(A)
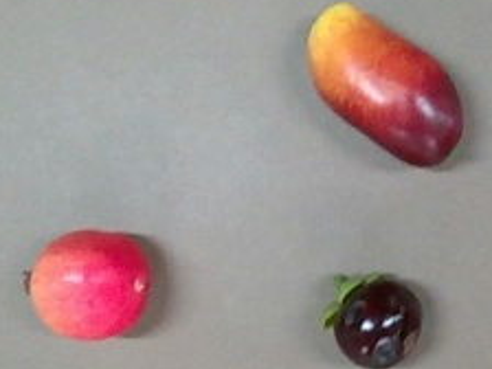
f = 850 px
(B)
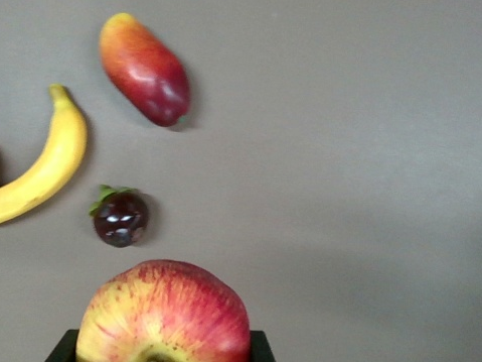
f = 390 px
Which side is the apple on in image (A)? Left
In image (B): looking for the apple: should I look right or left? Left
